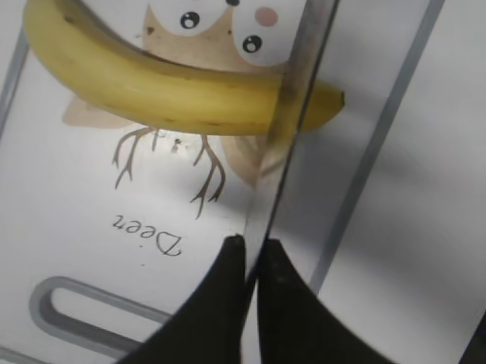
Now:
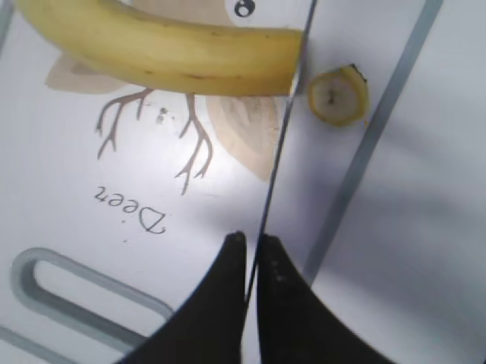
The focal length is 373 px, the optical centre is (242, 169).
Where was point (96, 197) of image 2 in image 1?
[114, 225]
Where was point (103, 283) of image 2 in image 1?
[123, 305]
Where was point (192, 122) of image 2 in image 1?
[205, 150]
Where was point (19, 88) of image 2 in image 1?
[33, 124]
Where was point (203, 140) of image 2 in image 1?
[216, 167]
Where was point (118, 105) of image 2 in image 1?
[134, 137]
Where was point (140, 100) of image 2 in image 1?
[155, 132]
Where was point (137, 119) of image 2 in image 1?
[153, 150]
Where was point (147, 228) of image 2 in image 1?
[164, 251]
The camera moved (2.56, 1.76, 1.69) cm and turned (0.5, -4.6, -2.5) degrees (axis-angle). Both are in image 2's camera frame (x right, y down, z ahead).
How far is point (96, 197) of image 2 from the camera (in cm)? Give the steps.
Match in image 1: (114, 225)
Lens distortion: small
Without the rotation = (114, 225) rotated by (-0.5, 4.6, 2.5) degrees = (144, 222)
Parallax in x = 144 − 96 = 48 px
Pixels from centre = 144 − 242 = -98 px
Depth = (focal length × move right − pixels from centre × move ahead) / parallax = (373 × 2.56 − (-98) × 1.69) / 48 = (954.88 − (-165.62)) / 48 = 1120.5 / 48 = 23.3 cm
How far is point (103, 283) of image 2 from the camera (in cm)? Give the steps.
Match in image 1: (123, 305)
Lens distortion: small
Without the rotation = (123, 305) rotated by (-0.5, 4.6, 2.5) degrees = (149, 301)
Parallax in x = 149 − 103 = 46 px
Pixels from centre = 149 − 242 = -93 px
Depth = (focal length × move right − pixels from centre × move ahead) / parallax = (373 × 2.56 − (-93) × 1.69) / 46 = (954.88 − (-157.17)) / 46 = 1112.05 / 46 = 24.2 cm
